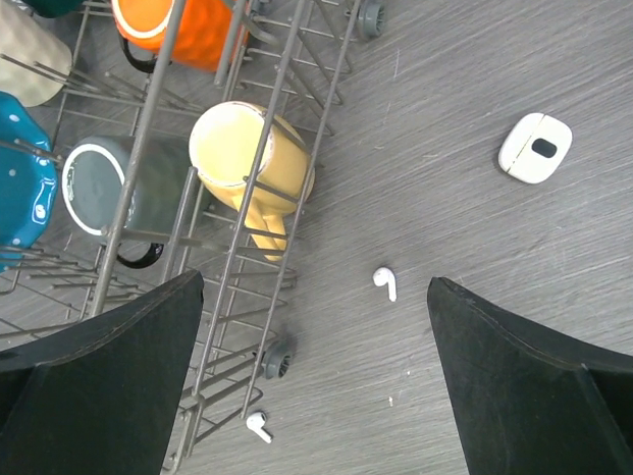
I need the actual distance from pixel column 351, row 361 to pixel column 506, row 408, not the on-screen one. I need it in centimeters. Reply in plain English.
Going straight from pixel column 351, row 361 to pixel column 506, row 408 covers 29.5 cm.

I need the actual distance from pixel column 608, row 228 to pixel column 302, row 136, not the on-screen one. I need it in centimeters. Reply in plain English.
Going straight from pixel column 608, row 228 to pixel column 302, row 136 covers 27.7 cm.

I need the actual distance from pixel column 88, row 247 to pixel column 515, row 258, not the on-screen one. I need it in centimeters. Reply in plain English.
Going straight from pixel column 88, row 247 to pixel column 515, row 258 covers 46.3 cm.

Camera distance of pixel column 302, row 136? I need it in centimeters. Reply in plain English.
The camera sees pixel column 302, row 136 at a depth of 39.7 cm.

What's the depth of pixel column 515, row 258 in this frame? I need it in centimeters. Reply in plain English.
The depth of pixel column 515, row 258 is 33.2 cm.

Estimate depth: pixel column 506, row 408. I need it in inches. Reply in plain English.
In camera coordinates, pixel column 506, row 408 has a depth of 3.4 in.

